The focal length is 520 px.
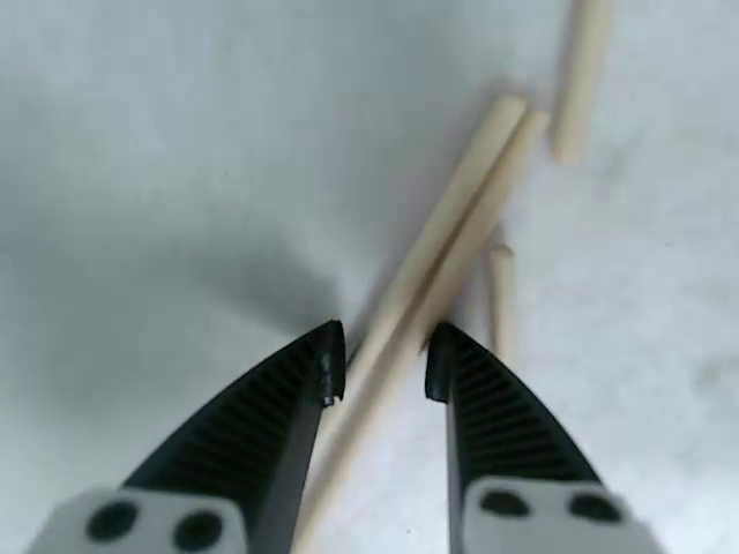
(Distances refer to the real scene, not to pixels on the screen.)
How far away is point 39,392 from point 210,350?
4.4cm

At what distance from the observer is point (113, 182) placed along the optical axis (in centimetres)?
10.6

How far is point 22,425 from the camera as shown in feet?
0.42

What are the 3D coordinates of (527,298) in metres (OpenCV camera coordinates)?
(0.032, 0.005, 0.114)

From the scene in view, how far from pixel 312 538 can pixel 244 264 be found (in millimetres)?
80

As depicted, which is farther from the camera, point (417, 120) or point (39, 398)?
point (39, 398)

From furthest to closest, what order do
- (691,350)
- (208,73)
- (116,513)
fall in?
(691,350) → (208,73) → (116,513)

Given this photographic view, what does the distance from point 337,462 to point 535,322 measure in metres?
0.06

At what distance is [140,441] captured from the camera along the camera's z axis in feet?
0.43

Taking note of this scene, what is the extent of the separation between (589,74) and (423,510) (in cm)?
11.1

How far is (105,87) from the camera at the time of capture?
99 mm

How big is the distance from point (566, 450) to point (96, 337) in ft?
0.34

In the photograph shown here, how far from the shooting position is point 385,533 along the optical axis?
141mm

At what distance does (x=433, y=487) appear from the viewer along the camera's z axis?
135 mm

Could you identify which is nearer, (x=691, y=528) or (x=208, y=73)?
(x=208, y=73)

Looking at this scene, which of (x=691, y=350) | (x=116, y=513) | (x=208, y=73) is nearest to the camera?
(x=116, y=513)

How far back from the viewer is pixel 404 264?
0.11 meters

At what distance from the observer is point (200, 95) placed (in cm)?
9.9

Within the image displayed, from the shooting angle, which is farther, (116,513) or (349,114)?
(349,114)

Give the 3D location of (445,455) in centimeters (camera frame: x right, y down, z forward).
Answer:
(1.6, 4.4, 13.0)

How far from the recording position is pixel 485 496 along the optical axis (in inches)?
3.07

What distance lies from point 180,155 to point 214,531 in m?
0.07

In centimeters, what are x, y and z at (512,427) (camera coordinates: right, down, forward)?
(2.4, 2.7, 9.4)
